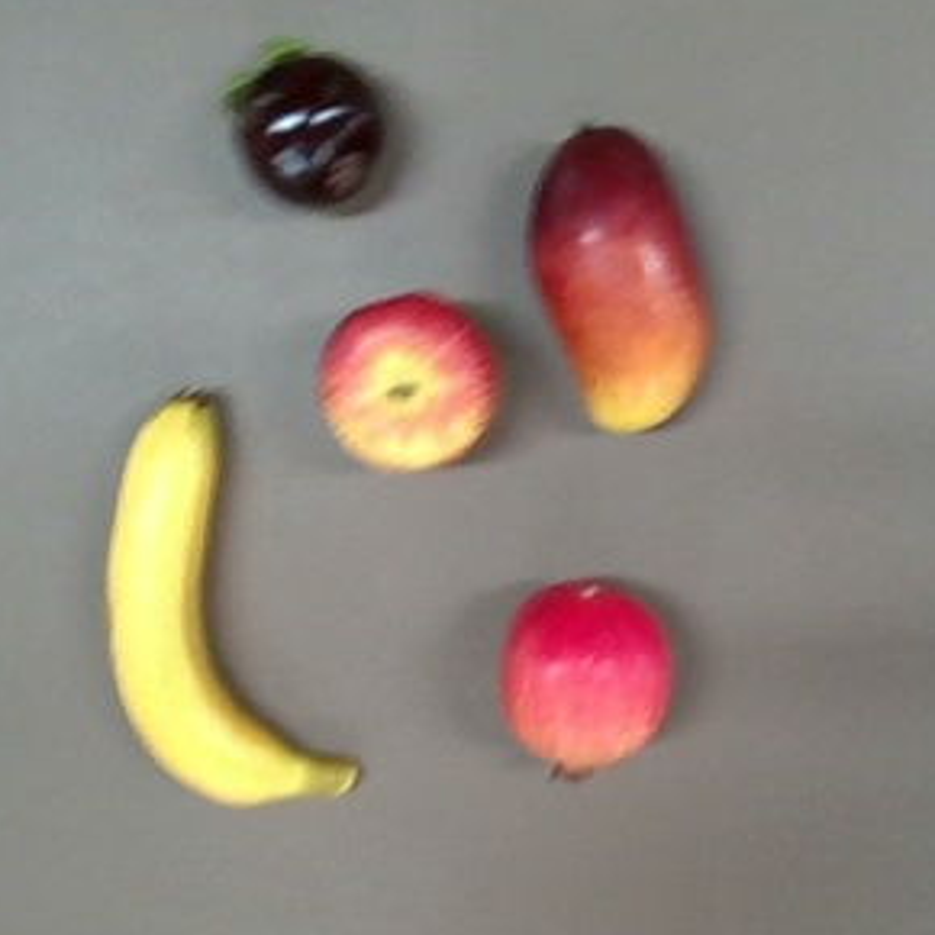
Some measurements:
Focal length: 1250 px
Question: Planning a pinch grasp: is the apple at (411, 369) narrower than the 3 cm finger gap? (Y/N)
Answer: N.

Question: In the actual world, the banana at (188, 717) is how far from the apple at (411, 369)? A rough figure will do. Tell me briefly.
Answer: Around 19 cm.

